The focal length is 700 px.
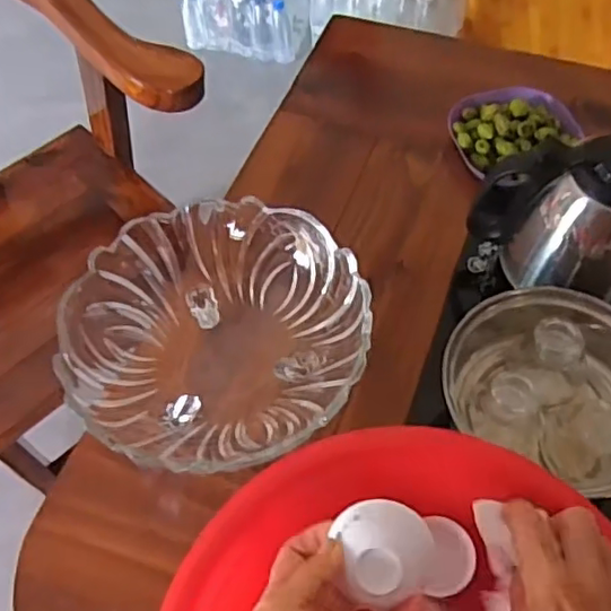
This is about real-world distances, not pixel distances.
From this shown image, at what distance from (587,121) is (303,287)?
419 mm

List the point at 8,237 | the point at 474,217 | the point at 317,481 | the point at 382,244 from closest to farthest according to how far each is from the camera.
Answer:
1. the point at 317,481
2. the point at 474,217
3. the point at 382,244
4. the point at 8,237

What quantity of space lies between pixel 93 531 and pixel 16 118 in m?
1.772

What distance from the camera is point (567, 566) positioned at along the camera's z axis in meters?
0.375

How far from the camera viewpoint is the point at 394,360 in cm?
61.6

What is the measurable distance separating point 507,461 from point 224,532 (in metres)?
0.193

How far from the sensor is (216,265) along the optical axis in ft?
2.022

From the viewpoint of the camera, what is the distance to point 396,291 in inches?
25.91

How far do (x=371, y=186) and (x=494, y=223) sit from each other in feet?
0.496

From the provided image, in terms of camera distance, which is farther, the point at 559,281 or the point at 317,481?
the point at 559,281

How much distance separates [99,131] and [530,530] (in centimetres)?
102.0

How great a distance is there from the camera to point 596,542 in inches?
15.70

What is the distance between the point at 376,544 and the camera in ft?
1.265

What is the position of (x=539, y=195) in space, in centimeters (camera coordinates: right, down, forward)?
(19.4, -9.1, 57.0)

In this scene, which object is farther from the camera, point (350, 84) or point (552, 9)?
point (552, 9)

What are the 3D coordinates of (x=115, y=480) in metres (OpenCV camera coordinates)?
(-0.154, 0.142, 0.574)

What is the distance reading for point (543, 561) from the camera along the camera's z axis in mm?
375

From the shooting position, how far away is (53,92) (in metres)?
2.097

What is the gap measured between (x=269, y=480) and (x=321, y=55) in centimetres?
56.0

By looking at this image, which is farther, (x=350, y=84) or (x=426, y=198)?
(x=350, y=84)

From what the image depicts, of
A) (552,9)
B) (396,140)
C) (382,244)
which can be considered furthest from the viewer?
(552,9)

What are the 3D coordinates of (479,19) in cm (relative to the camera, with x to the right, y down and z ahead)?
(43.7, -71.7, 172.1)

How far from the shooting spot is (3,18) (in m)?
1.928
